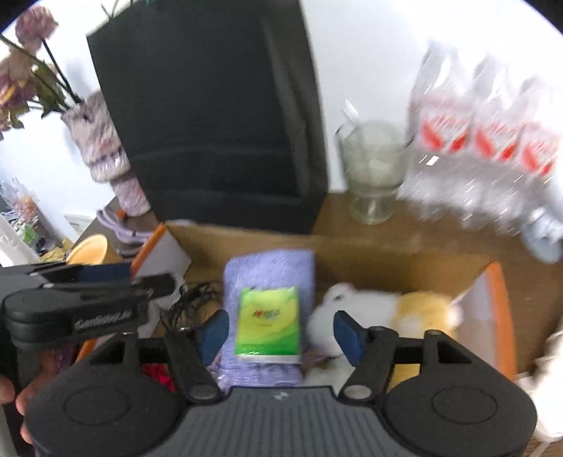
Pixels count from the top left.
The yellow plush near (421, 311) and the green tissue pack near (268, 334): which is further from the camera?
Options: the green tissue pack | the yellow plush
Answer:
the green tissue pack
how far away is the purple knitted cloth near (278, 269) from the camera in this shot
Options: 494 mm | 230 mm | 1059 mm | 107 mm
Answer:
230 mm
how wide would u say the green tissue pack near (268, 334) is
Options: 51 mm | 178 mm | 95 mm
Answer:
51 mm
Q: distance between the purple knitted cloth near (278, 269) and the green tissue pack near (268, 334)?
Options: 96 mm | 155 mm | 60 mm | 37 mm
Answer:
60 mm
